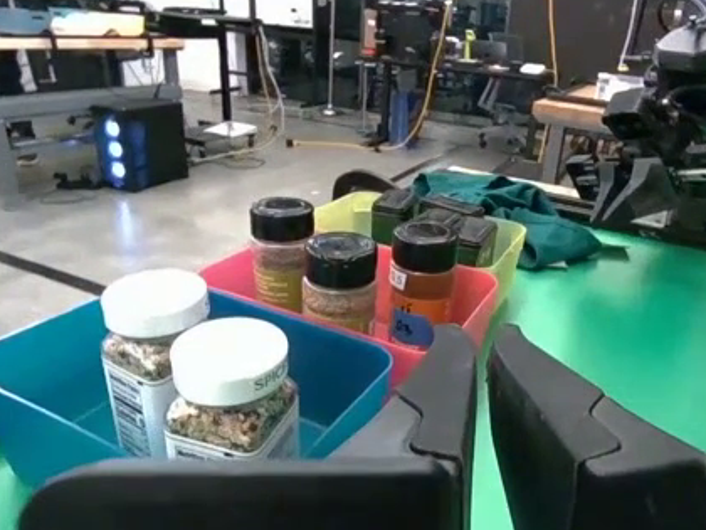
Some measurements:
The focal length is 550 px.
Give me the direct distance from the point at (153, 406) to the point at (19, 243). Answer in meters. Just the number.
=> 2.73
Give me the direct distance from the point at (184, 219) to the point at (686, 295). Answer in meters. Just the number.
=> 2.61
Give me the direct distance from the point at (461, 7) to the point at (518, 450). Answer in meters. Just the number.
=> 3.87
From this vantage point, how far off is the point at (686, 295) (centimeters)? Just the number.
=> 59
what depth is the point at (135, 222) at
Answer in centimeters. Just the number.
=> 283
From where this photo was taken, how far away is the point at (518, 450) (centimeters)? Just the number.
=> 8
